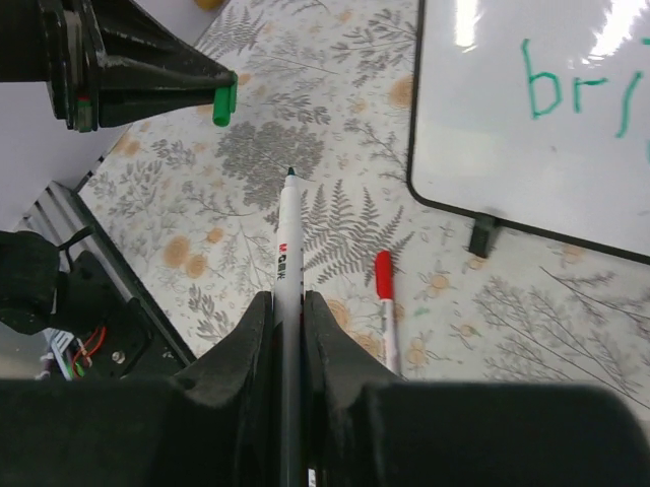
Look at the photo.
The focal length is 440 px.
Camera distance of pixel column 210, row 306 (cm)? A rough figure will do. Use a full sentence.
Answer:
The depth of pixel column 210, row 306 is 44 cm.
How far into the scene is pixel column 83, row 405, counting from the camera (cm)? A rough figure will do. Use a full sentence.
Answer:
The camera sees pixel column 83, row 405 at a depth of 4 cm.
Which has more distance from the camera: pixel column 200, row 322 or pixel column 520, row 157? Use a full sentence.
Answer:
Between pixel column 520, row 157 and pixel column 200, row 322, the one lying at greater depth is pixel column 200, row 322.
